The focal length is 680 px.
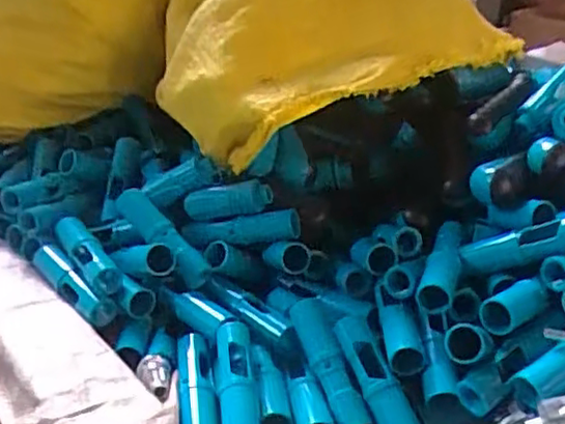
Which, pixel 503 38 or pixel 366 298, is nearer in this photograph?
pixel 366 298

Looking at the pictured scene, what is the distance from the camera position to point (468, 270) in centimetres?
60.9

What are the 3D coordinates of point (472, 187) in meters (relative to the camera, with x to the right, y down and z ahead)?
(0.176, -0.023, 0.625)

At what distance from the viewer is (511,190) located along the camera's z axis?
613 mm

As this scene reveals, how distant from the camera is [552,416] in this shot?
46.8cm

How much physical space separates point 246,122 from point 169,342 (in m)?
0.219

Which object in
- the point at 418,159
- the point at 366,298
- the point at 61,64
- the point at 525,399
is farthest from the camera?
the point at 61,64

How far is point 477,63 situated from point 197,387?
1.524 feet

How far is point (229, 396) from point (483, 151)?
1.142 ft

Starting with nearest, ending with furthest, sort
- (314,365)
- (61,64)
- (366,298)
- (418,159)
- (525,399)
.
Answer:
(525,399) < (314,365) < (366,298) < (418,159) < (61,64)

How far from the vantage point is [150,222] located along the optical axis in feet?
2.239

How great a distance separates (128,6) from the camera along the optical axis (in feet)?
2.548

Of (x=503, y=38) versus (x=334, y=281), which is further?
(x=503, y=38)

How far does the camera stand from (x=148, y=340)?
63.7 cm

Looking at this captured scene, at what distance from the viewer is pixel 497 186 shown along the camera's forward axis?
2.008 ft

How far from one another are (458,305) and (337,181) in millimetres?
197

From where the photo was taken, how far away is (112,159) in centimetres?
83.3

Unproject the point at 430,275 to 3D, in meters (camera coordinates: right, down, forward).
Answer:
(0.126, 0.054, 0.574)

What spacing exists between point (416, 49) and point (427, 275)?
22.5 cm

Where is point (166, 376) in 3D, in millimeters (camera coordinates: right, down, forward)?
(-99, 141, 585)

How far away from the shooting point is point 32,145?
86.8cm

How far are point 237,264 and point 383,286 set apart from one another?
5.93 inches

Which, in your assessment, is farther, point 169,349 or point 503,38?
point 503,38
